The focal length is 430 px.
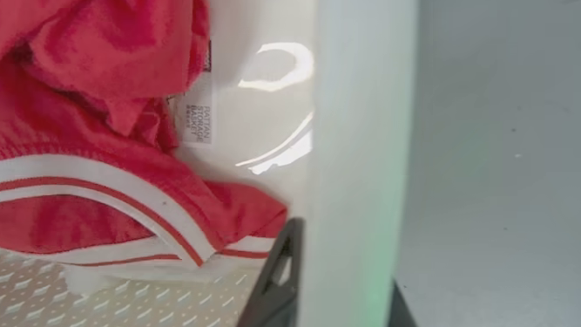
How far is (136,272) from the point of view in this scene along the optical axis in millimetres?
223

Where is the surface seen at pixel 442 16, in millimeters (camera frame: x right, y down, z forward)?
(74, -72, 214)

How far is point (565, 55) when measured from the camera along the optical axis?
0.200 metres

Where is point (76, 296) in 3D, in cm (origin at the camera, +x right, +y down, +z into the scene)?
(-11.0, 6.8, 22.0)

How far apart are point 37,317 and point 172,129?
0.114 metres

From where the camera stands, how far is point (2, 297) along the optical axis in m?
0.217

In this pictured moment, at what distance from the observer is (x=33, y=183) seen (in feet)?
0.649

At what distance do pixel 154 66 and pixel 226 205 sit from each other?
76mm

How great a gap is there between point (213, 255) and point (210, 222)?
18mm

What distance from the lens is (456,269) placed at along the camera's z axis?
0.780 ft

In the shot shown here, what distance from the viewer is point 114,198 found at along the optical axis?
0.209m

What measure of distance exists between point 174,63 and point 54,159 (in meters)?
0.069

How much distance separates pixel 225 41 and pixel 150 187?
8.8cm

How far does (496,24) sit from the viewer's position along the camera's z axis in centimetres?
20.7

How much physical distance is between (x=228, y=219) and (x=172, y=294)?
1.86 inches

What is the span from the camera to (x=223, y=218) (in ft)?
0.747

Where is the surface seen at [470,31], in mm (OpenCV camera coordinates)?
(88, -64, 211)

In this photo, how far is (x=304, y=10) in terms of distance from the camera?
0.748 feet
